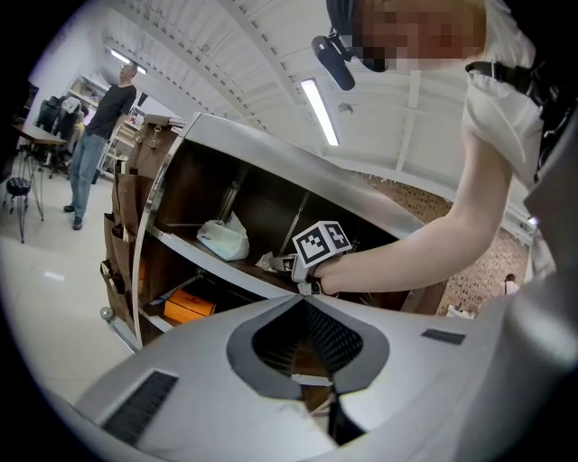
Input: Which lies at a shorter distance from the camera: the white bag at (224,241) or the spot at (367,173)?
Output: white bag at (224,241)
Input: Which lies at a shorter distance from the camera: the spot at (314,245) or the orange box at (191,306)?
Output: spot at (314,245)
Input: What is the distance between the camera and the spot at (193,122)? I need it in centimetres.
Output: 23
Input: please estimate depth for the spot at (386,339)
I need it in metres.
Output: 0.04
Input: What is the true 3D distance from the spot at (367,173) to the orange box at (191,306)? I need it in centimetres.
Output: 285
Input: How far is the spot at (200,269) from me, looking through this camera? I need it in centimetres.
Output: 65
